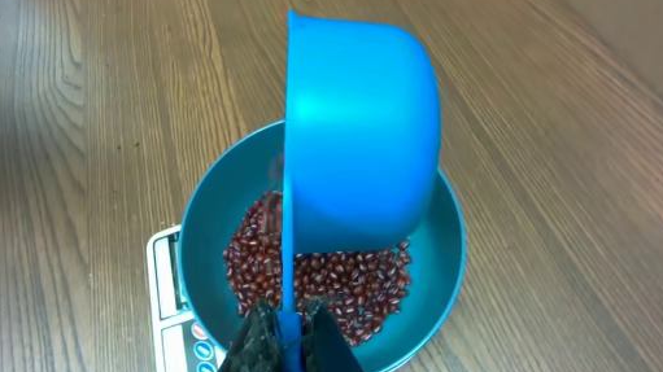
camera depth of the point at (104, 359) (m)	0.317
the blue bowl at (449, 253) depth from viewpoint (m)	0.255
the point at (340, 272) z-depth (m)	0.287
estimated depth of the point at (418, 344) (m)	0.216
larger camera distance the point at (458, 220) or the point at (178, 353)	point at (178, 353)
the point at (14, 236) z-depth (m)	0.370
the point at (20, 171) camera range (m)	0.404
